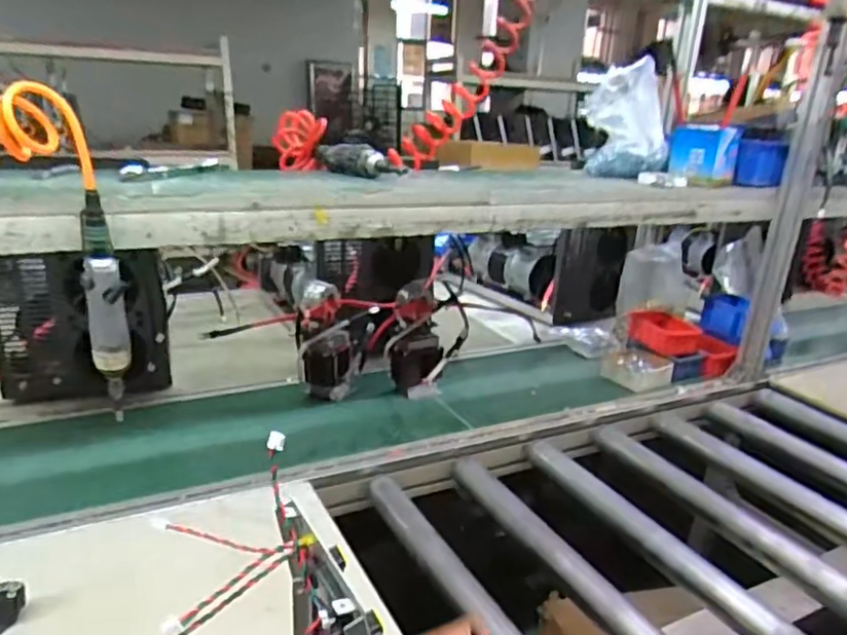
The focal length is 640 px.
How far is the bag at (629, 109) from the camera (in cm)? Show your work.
Opposite edges: (636, 60), (636, 178)
Real span across the line of sight ≈ 23.4 cm
Span in the image = 178 − 60 = 118 px
Depth = focal length × real span / span in the image = 640 × 23.4 / 118 = 126.9 cm
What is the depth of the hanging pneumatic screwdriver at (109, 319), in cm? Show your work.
Opposite edges: (92, 188), (119, 421)
Real span across the line of sight ≈ 28.2 cm
Span in the image = √((119 − 92)² + (421 − 188)²) = 235 px
Depth = focal length × real span / span in the image = 640 × 28.2 / 235 = 76.8 cm
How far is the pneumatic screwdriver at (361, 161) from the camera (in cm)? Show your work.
Opposite edges: (315, 153), (408, 168)
Real span across the line of sight ≈ 15.5 cm
Span in the image = √((408 − 315)² + (168 − 153)²) = 94 px
Depth = focal length × real span / span in the image = 640 × 15.5 / 94 = 105.5 cm
